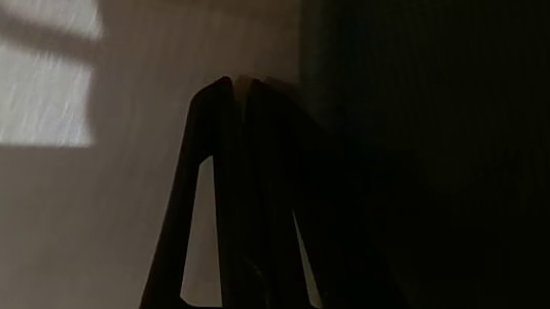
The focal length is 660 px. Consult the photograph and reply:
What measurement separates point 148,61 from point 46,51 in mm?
16

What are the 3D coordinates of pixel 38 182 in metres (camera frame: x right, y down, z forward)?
(-0.038, 0.004, 0.102)

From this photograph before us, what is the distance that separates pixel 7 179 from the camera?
102 millimetres

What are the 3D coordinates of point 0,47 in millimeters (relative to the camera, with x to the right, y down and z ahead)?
(-42, -16, 97)

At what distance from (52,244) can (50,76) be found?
28 mm

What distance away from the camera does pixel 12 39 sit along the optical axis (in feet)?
0.318

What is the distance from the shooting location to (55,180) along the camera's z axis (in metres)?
0.103

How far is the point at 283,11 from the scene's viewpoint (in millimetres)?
101

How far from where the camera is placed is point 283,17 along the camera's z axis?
10.1 cm

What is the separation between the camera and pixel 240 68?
0.337 feet

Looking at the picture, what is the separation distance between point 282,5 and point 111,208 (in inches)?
1.64

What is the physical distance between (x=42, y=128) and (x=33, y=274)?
0.025 meters

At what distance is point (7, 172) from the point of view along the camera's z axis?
4.00 inches

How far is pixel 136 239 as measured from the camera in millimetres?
107

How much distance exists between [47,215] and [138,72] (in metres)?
0.028

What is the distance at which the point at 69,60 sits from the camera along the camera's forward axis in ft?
0.323

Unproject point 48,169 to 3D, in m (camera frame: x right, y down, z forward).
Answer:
(-0.036, 0.002, 0.102)
